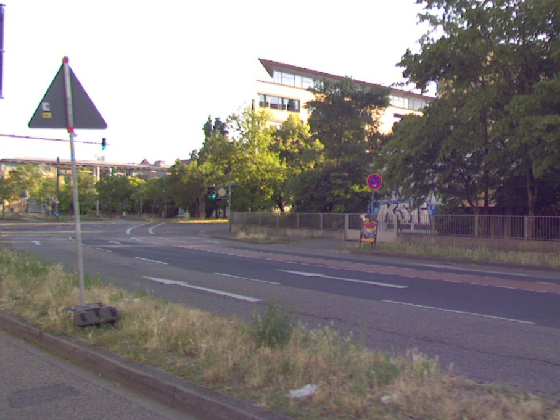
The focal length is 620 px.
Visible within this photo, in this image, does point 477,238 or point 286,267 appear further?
point 477,238

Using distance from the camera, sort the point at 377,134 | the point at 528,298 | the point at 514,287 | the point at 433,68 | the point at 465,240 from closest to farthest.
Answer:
the point at 528,298, the point at 514,287, the point at 433,68, the point at 465,240, the point at 377,134

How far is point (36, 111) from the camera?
7.24 meters

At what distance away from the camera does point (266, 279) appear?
45.8 feet

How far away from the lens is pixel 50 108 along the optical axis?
287 inches

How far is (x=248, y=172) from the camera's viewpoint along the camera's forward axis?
1838 inches

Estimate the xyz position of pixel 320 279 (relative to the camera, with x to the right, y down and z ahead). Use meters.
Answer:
(0.94, 1.49, 13.86)

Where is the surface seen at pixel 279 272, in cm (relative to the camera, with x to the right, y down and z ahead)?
(3, 152, 1579)

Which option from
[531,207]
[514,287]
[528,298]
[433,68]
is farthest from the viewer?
[531,207]

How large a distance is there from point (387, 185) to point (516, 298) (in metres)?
15.8

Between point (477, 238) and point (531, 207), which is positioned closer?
point (477, 238)

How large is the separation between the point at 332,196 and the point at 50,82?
25.8 metres

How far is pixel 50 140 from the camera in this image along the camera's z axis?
42956 mm

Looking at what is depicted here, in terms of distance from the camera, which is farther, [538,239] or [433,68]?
[538,239]

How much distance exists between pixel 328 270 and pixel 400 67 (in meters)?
8.47

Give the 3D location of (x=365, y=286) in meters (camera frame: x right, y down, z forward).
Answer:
(1.75, 1.51, 12.44)

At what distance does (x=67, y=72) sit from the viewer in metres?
7.40

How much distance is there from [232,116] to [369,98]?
16.2 metres

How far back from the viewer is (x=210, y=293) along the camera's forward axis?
11310 mm

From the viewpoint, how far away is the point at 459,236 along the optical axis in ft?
78.7

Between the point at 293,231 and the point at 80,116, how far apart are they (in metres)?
28.3

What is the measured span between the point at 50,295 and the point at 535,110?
1548cm

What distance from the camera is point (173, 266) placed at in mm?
17385
